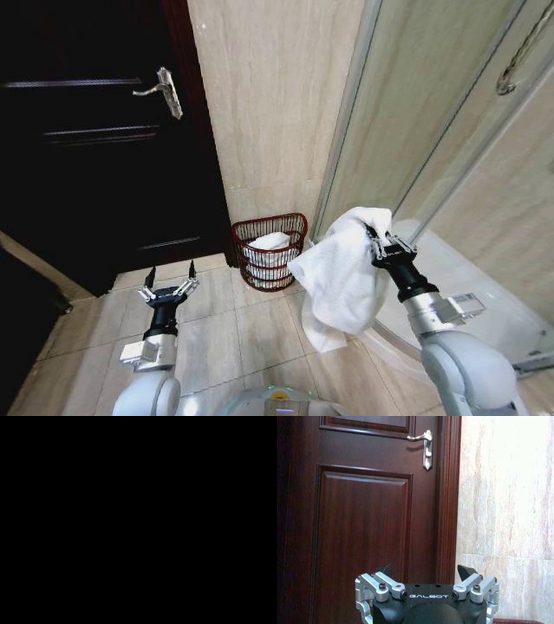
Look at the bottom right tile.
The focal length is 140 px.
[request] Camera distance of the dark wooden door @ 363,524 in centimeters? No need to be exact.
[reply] 69
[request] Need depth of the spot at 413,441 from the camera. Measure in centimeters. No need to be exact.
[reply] 69
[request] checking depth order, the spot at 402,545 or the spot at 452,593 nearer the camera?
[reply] spot at 452,593
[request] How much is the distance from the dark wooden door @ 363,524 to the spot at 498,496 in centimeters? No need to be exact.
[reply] 63
